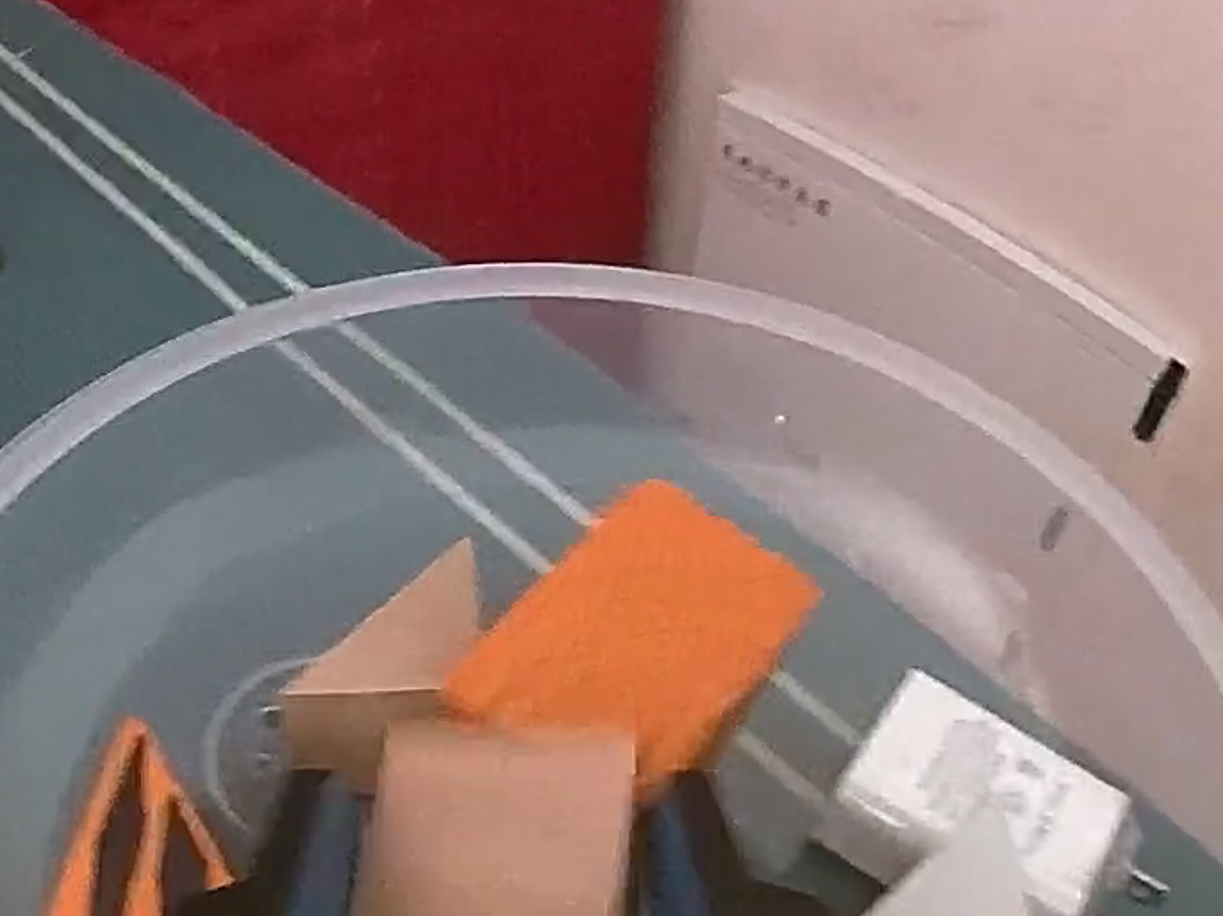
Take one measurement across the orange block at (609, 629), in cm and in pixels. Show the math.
Actual span ≈ 2.9 cm
Endpoints: (538, 579), (734, 717)
Span in the image = √((734 − 538)² + (717 − 579)²) = 240 px
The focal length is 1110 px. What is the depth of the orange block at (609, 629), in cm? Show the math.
Depth = focal length × actual span ÷ span in the image = 1110 × 2.9 ÷ 240 = 13.4 cm
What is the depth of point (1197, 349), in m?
0.59
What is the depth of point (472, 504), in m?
0.21
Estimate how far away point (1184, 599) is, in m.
0.16
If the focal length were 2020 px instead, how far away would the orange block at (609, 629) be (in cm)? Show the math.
Depth = focal length × actual span ÷ span in the image = 2020 × 2.9 ÷ 240 = 24.4 cm
